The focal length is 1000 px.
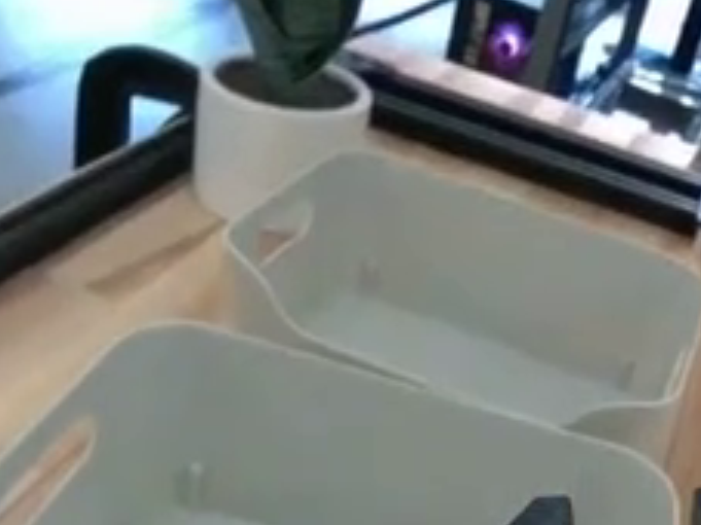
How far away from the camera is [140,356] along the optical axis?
0.350 m

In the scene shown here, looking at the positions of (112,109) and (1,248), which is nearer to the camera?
(1,248)

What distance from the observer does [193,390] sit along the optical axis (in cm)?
36.6

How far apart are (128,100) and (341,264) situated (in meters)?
0.225

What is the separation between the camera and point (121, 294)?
20.27 inches

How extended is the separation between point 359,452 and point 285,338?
0.215 feet

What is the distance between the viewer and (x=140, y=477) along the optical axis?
362mm

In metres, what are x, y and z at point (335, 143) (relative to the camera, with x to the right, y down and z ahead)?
(-0.006, -0.065, 0.574)

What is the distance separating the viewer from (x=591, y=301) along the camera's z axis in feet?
1.637

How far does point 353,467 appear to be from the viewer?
1.210 ft

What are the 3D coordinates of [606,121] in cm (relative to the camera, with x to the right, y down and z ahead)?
(21.4, -11.7, 82.5)

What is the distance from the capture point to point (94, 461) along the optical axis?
0.336 metres

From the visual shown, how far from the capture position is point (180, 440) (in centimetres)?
37.4

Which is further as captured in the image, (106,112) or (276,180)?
(106,112)

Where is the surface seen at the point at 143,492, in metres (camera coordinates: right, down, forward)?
(-0.072, 0.082, 0.366)

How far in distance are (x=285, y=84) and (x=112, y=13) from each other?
281.9cm

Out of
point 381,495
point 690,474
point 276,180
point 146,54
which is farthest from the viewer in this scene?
point 146,54

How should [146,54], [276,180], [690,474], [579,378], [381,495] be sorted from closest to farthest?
[381,495] < [690,474] < [579,378] < [276,180] < [146,54]

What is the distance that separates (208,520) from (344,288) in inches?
6.77

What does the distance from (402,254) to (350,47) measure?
339mm

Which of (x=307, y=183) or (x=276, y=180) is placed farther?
(x=276, y=180)

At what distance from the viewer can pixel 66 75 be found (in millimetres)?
2826

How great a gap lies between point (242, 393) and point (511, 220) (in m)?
0.189
